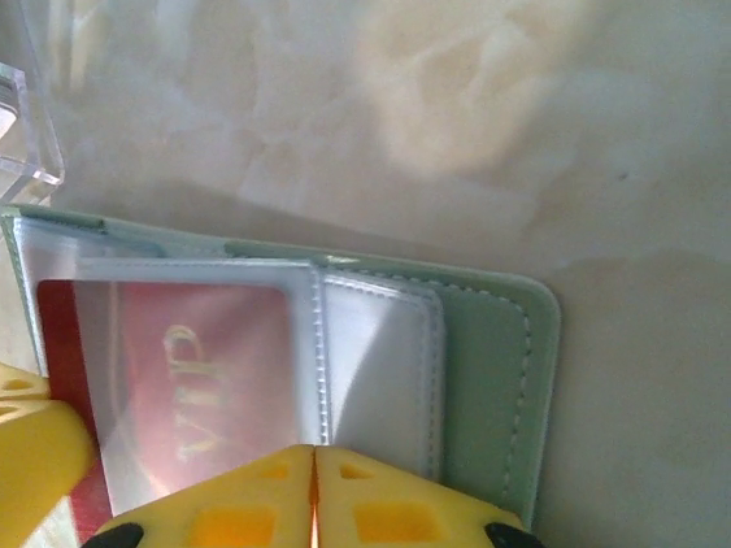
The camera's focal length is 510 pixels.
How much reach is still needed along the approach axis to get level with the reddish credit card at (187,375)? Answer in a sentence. Along the gripper's pointing direction, the reddish credit card at (187,375) lies ahead of the fingertips by 16 millimetres.
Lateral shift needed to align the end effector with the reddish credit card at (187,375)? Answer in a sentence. Measured left/right from the fingertips, the reddish credit card at (187,375) sits 26 millimetres to the left.
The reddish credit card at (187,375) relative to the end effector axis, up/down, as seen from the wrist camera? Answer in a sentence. In the gripper's frame, the reddish credit card at (187,375) sits relative to its pointing line, up or down, at 10 millimetres up.
